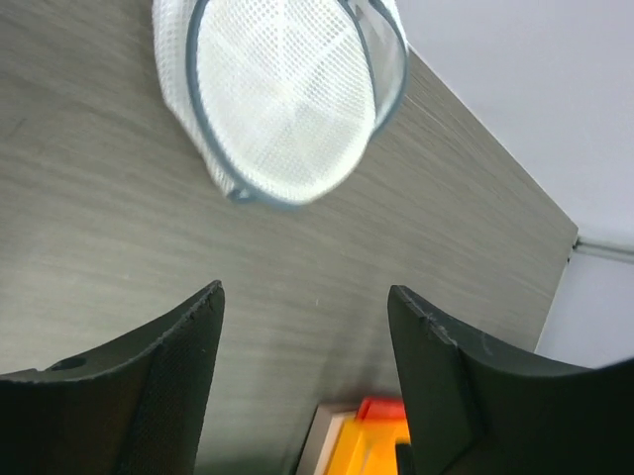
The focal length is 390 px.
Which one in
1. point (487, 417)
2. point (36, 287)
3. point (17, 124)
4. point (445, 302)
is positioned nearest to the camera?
point (487, 417)

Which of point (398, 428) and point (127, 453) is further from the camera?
point (398, 428)

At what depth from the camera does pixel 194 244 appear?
0.284m

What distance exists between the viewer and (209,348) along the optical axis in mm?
125

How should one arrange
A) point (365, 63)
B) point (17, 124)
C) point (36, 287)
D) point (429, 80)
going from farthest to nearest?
1. point (429, 80)
2. point (365, 63)
3. point (36, 287)
4. point (17, 124)

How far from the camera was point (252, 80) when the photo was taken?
9.61 inches

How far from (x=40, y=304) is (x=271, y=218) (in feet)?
0.547

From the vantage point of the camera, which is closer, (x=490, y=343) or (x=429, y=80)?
(x=490, y=343)

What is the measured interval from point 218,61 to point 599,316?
857 mm

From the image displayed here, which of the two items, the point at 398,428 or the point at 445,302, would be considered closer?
the point at 398,428

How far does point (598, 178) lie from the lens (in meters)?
0.509

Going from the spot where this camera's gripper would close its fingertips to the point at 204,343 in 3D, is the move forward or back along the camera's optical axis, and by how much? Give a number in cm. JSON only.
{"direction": "back", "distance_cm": 3.1}

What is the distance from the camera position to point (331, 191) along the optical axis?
35.1cm

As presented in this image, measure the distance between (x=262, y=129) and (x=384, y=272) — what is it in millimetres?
230

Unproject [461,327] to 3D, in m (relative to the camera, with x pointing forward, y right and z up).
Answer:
(0.097, 0.036, -0.022)

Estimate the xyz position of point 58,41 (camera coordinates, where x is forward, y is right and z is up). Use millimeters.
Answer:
(211, -142, 109)

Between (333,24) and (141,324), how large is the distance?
0.250 m

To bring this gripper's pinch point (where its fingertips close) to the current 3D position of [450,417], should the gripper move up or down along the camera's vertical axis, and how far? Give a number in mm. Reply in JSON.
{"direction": "down", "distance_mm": 20}

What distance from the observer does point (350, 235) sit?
37.7cm

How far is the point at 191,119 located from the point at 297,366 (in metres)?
0.247

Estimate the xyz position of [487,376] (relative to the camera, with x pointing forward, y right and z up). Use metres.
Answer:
(0.066, 0.029, -0.024)

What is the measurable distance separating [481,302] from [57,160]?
537 mm

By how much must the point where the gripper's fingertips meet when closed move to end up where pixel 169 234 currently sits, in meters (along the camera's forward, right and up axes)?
(0.122, -0.100, 0.022)

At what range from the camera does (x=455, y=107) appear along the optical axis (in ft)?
1.418

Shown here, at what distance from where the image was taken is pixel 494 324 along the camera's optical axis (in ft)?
1.994

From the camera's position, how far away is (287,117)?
262 millimetres

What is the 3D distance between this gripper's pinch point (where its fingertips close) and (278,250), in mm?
184
